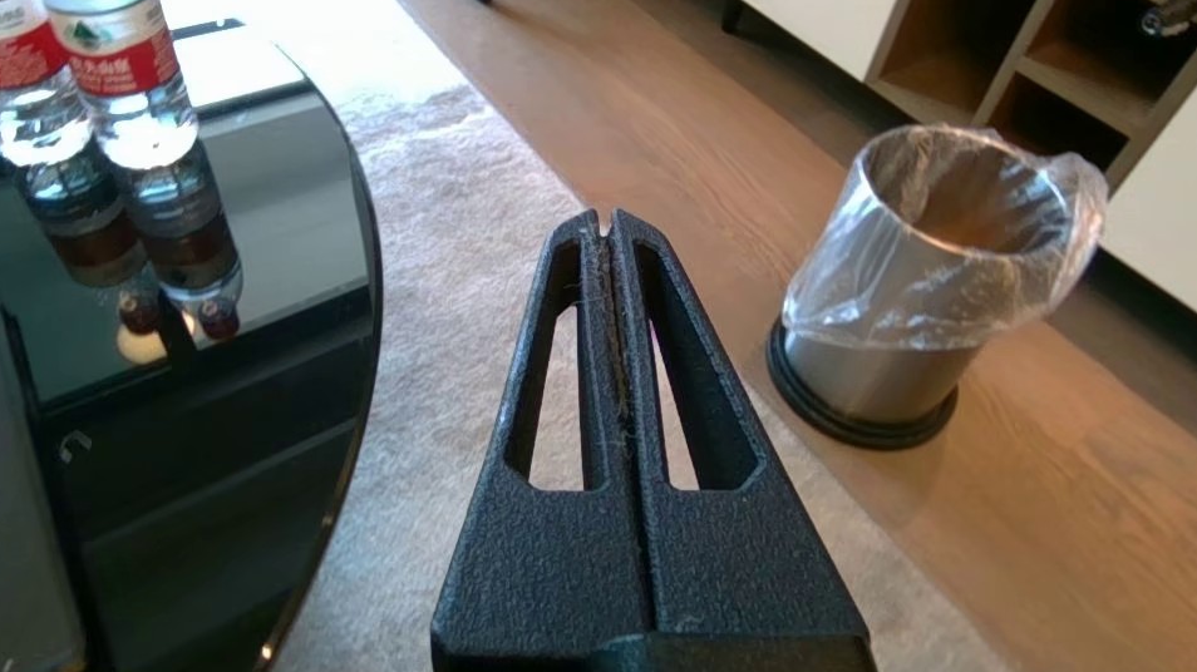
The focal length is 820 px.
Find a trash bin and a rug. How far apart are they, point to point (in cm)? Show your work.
Trash bin: pixel (954, 250), depth ≈ 72.7 cm
Rug: pixel (468, 197), depth ≈ 119.4 cm
Gap in the image plane ≈ 48.0 cm
Depth gap = 119.4 − 72.7 = 46.7 cm
Total distance = √(gap in the image plane² + depth gap²) = √(48.0² + 46.7²) = 67.0 cm
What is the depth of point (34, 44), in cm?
49.5
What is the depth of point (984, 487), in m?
0.92
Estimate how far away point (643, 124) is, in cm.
134.9
